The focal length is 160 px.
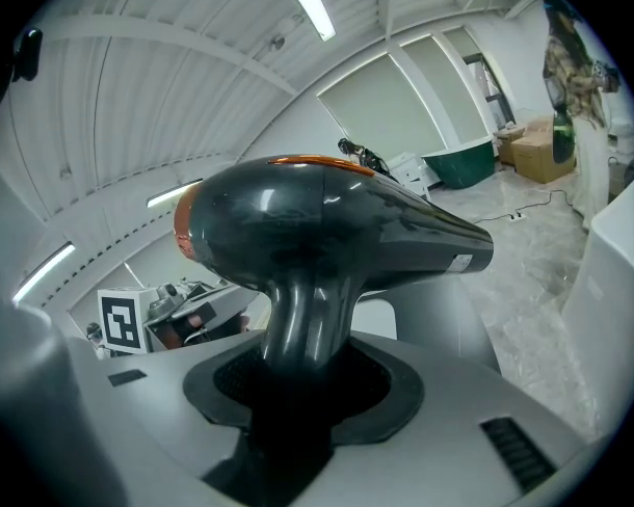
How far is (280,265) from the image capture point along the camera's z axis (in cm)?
6.9

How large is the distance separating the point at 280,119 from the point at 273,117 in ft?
0.606

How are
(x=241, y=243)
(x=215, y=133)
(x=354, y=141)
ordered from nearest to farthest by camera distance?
(x=241, y=243)
(x=215, y=133)
(x=354, y=141)

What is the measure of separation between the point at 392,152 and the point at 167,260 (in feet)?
17.637

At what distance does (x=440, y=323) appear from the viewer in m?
0.285

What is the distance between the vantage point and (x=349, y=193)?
7.0 cm

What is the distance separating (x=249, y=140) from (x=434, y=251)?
3.701m

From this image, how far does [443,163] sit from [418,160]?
0.472m

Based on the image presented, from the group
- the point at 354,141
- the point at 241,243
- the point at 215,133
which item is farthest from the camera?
the point at 354,141

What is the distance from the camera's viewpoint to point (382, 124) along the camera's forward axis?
7.052ft

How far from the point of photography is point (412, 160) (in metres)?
1.901

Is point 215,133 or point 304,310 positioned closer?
point 304,310

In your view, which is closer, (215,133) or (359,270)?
(359,270)

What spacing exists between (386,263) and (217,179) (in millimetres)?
96

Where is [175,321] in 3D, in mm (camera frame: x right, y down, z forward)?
(-150, 74, 124)

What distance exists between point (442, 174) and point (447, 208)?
66.1 centimetres

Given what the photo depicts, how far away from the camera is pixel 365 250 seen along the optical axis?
7.1 cm

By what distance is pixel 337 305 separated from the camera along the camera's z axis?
6.9 cm

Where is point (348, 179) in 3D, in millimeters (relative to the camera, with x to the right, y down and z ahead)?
(15, -36, 71)

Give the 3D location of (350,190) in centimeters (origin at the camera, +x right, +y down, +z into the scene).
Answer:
(1.6, -2.9, 7.0)

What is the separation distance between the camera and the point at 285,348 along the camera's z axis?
0.066 m

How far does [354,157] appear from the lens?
1949 millimetres
